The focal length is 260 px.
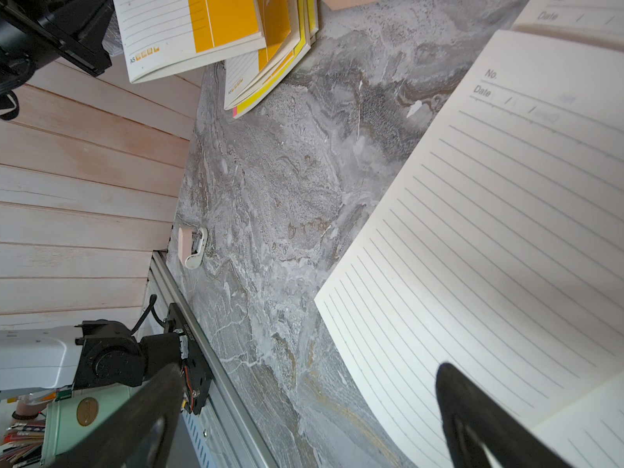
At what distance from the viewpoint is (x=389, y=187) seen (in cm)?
20.6

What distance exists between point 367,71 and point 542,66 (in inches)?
5.03

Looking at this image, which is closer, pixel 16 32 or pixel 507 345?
pixel 507 345

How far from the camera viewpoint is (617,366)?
0.118m

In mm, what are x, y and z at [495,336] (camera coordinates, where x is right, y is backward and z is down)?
(105, -150, 54)

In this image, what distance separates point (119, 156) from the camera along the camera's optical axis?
0.552 metres

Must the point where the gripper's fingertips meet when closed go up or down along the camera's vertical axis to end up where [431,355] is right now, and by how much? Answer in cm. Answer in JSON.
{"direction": "down", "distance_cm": 2.5}

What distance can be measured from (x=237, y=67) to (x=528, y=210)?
356 millimetres

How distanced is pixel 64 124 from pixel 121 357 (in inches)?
16.99

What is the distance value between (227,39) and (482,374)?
309mm

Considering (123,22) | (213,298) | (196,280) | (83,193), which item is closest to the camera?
(123,22)

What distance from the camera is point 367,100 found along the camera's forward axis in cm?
22.9

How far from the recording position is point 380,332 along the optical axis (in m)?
0.201

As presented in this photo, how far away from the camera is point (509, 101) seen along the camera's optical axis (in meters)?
0.154

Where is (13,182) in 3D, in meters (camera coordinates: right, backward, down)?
(-0.542, -0.470, -0.087)

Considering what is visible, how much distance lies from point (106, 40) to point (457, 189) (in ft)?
1.273

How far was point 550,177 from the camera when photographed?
0.139 meters

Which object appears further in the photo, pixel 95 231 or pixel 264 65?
pixel 95 231

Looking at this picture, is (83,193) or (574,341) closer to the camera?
(574,341)

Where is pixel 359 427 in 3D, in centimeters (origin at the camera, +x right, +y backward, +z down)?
(3.7, -20.6, 14.0)

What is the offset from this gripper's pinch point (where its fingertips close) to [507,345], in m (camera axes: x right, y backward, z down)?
(0.108, -0.050, 0.008)

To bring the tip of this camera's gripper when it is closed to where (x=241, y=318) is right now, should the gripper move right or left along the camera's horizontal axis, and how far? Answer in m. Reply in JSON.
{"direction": "left", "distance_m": 0.092}

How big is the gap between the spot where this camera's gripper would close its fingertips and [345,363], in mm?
139

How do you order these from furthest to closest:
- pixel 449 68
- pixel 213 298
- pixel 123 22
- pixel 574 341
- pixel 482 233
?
pixel 213 298
pixel 123 22
pixel 449 68
pixel 482 233
pixel 574 341

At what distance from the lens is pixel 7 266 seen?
1.646 feet

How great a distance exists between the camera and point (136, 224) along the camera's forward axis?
61.4 cm

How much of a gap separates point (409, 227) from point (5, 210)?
27.35 inches
